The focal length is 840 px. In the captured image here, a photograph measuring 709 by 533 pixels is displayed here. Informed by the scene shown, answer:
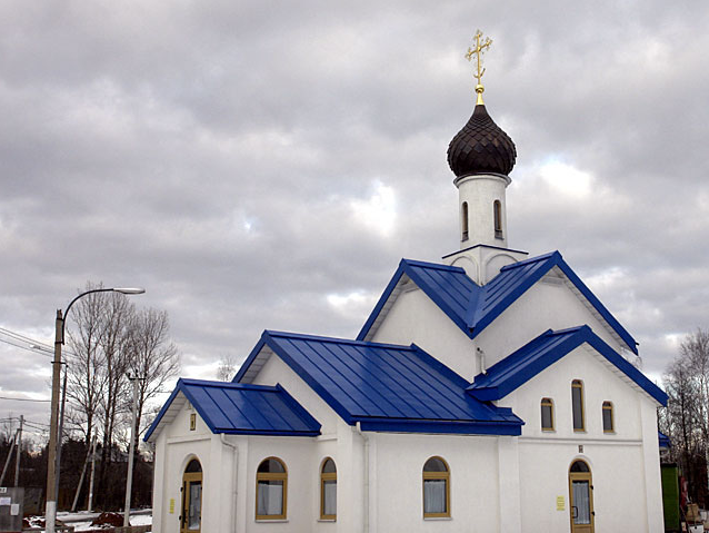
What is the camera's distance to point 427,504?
1928cm

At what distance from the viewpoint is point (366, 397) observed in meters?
19.4

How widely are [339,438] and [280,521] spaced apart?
7.76 ft

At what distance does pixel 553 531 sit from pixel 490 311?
19.1ft

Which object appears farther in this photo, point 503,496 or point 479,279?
point 479,279

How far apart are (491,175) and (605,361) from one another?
7.16m

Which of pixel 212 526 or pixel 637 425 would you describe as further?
pixel 637 425

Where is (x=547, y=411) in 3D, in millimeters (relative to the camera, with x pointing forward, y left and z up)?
(21659, -4977, -3733)

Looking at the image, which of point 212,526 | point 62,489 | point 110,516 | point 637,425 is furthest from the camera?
point 62,489

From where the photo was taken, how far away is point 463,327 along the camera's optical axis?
22.4 metres

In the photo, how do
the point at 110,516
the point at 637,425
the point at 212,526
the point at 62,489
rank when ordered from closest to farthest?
the point at 212,526 → the point at 637,425 → the point at 110,516 → the point at 62,489

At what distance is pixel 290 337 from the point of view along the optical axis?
2205cm

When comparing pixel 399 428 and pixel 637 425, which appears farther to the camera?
pixel 637 425

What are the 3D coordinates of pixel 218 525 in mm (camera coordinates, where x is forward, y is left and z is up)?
(18184, 2974, -5659)

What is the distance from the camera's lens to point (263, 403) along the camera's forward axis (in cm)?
2041

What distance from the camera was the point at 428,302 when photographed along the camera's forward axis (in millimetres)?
24258

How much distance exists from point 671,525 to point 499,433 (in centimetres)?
1078

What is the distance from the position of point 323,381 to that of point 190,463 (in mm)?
3863

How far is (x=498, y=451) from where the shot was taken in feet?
67.0

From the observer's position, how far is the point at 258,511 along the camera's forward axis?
18823mm

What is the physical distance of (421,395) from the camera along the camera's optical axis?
2059 cm

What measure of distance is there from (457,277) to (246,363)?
285 inches

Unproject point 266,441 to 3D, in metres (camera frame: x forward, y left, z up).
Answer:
(19.08, 2.02, -3.99)
